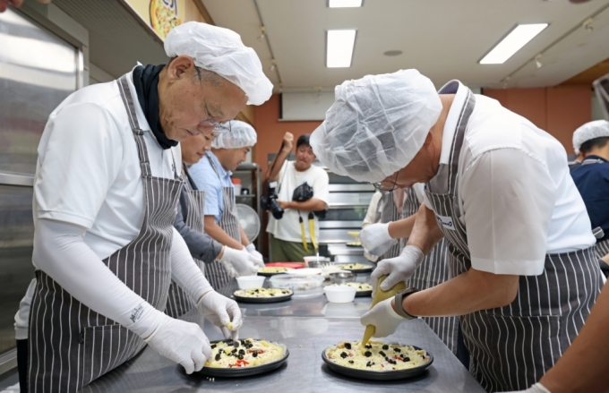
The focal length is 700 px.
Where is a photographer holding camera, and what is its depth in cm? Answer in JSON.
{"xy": [295, 201], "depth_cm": 487.1}
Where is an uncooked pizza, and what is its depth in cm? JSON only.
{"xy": [377, 356], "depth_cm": 178.6}
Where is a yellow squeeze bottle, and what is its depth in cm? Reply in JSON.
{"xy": [376, 300], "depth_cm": 202.4}
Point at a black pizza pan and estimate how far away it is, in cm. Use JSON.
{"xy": [378, 372], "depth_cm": 163.7}
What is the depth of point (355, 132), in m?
1.71
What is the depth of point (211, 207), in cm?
312.8
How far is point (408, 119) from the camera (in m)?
1.67
